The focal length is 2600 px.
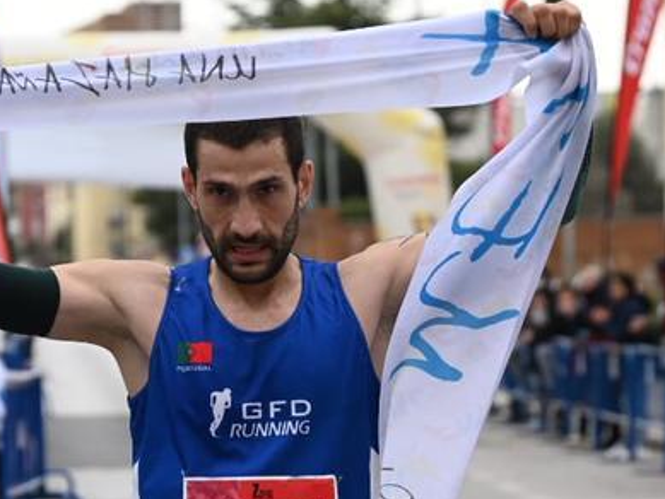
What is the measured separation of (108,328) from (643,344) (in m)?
21.4

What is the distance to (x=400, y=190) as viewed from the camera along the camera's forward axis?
30192 mm

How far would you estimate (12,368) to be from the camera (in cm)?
1569

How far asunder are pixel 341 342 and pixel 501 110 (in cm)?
2137

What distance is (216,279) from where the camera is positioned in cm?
431

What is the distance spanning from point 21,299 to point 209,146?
401 millimetres

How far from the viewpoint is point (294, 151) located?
170 inches

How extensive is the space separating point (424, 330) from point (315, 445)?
1.47 feet

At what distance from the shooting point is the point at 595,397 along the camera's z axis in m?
25.5

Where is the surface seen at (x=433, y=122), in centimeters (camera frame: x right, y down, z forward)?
(117, -148, 3019)

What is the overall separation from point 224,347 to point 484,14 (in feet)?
3.16

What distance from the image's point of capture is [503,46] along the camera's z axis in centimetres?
480

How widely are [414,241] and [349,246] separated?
175ft

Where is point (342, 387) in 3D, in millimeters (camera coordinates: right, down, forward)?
(17, 224, 4219)

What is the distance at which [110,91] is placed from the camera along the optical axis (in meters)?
4.77

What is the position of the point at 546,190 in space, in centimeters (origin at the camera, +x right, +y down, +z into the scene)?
(40, -11, 484)

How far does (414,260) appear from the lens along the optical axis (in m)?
4.52

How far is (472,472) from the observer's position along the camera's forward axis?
2208cm
